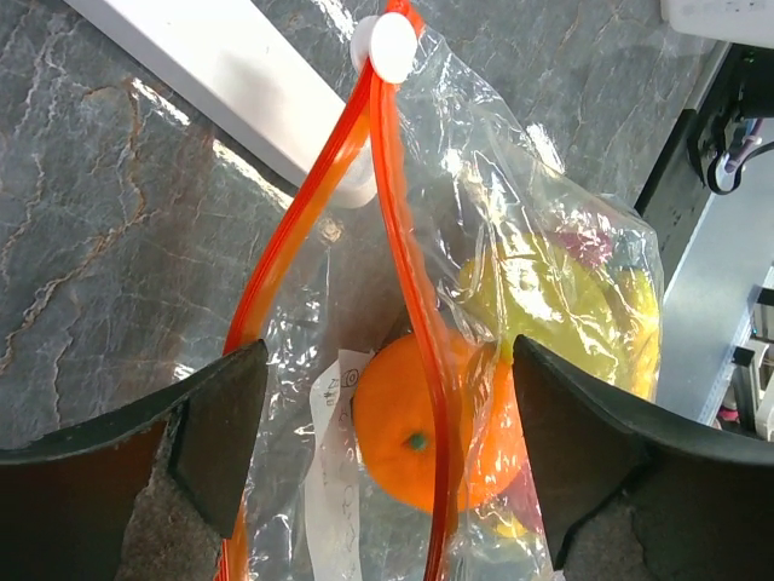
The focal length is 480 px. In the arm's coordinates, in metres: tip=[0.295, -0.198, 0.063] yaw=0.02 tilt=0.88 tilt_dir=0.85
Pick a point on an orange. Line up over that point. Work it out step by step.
Orange: pixel (391, 404)
Going straight down, the gripper lands at: (301, 309)
Gap right in the image: about 0.024 m
Gap up in the image: about -0.038 m
Image right, in the arm's axes = (cos(yaw), sin(yaw)) = (cos(0.02), sin(0.02)) = (1.000, 0.020)
Image up, in the arm's axes = (-sin(yaw), cos(yaw)) = (-0.020, 1.000)
Move = gap right * image right + gap up * image up = 0.024 * (1.000, 0.020) + (-0.038) * (-0.020, 1.000) = (0.025, -0.038) m
Goal = tip + move = (0.295, -0.198) + (0.025, -0.038) = (0.320, -0.236) m
Distance to move = sqrt(0.025^2 + (-0.038)^2) = 0.045 m
Lined up already (within 0.02 m)? 0.045 >= 0.02, so no
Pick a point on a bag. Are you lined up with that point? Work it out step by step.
Bag: pixel (391, 466)
Going straight down, the gripper lands at: (301, 309)
Gap right in the image: about 0.020 m
Gap up in the image: about -0.063 m
Image right, in the arm's axes = (cos(yaw), sin(yaw)) = (cos(0.02), sin(0.02)) = (1.000, 0.020)
Image up, in the arm's axes = (-sin(yaw), cos(yaw)) = (-0.020, 1.000)
Move = gap right * image right + gap up * image up = 0.020 * (1.000, 0.020) + (-0.063) * (-0.020, 1.000) = (0.021, -0.063) m
Goal = tip + move = (0.295, -0.198) + (0.021, -0.063) = (0.316, -0.261) m
Distance to move = sqrt(0.021^2 + (-0.063)^2) = 0.066 m
Lined up (within 0.02 m)? 0.066 >= 0.02, so no
